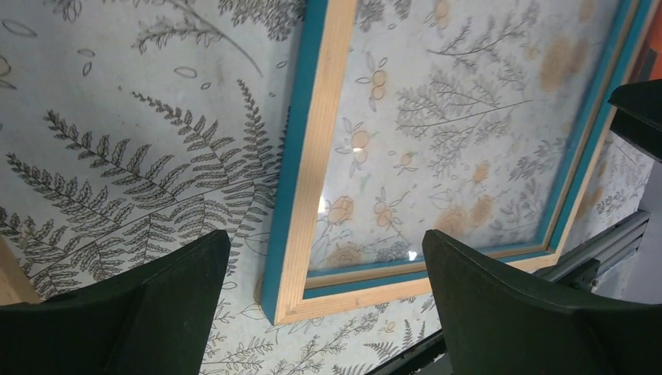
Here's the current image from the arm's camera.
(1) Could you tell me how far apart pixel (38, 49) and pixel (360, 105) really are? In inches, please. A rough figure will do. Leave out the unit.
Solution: 6
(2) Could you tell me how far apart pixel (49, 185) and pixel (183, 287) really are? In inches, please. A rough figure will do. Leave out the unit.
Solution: 3
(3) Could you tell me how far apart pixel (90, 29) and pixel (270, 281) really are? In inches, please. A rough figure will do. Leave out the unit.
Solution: 5
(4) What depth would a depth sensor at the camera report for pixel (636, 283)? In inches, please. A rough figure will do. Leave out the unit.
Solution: 26
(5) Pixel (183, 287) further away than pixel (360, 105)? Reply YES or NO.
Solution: NO
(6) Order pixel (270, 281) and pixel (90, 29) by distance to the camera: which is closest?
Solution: pixel (90, 29)
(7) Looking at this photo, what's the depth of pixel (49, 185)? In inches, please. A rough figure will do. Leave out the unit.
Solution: 5
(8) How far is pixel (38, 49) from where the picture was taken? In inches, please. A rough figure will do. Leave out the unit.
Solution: 4
